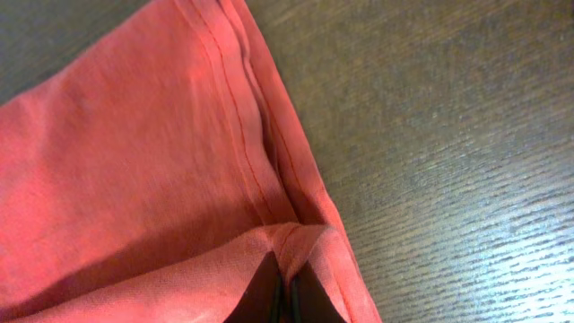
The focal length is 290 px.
left/right + up/down from the gripper's centerline to the cloth @ (162, 185)
Use cm. Return JSON. Count right and up as positive.
=> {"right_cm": -5.5, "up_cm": 0.7}
How far is the cloth @ (162, 185) in front of your fingers, counting only the gripper's forward direction in cm? Return JSON.
=> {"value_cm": 4.2}
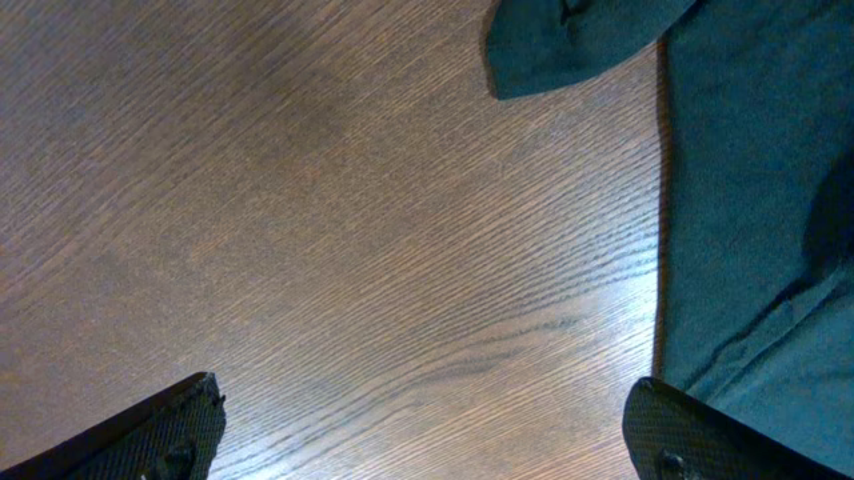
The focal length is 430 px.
left/right + up/down from the gripper's centerline to the dark garment @ (761, 52)
Use cm. Return JSON. Positive means right and up.
=> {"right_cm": 14.1, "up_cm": 6.7}
How far is the dark garment @ (761, 52) in front of your fingers, counting only the gripper's forward direction in cm? Return JSON.
=> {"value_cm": 12.6}
